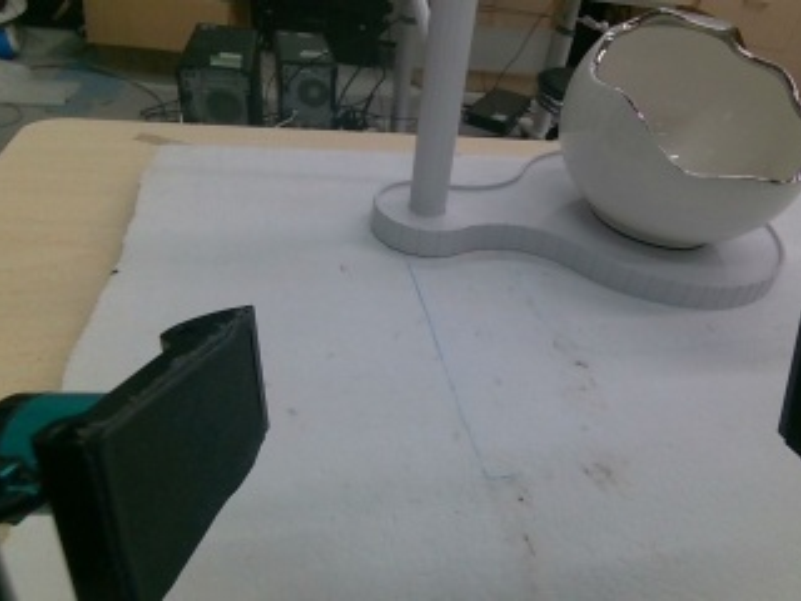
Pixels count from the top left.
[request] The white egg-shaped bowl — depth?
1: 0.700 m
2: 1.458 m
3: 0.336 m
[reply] 3
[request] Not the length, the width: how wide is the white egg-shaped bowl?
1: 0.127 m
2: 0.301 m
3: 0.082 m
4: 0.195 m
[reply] 1
